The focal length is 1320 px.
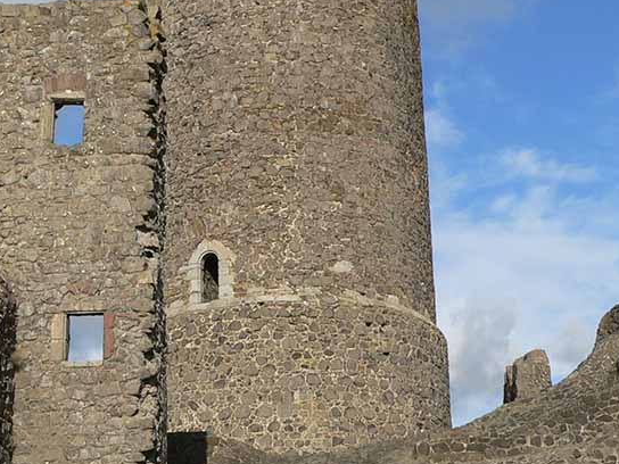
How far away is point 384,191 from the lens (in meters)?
21.9

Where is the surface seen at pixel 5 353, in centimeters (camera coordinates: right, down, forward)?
(-296, 118, 1265)

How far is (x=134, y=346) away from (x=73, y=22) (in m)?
3.66

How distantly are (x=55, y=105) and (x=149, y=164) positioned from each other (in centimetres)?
126

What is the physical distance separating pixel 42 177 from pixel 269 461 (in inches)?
240

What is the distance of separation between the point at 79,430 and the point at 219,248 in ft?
29.2

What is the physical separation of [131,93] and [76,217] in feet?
4.82

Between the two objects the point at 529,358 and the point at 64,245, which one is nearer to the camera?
the point at 64,245

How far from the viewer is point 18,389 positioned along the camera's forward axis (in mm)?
12827

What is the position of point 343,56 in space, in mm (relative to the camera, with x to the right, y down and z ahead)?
(556, -2951, 22154)

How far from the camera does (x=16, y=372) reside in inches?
507

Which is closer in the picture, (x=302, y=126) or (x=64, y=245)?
(x=64, y=245)

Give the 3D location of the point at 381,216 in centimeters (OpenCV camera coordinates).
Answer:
(118, -25, 2177)

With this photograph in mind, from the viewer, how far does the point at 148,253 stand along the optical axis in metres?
13.3

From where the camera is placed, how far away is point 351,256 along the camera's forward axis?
2130cm

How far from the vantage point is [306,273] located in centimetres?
2105

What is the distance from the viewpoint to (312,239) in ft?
69.4

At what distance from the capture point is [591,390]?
17.4 m

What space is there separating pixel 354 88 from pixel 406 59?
161 cm

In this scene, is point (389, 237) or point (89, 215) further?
point (389, 237)

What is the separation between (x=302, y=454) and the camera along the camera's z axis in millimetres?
18890
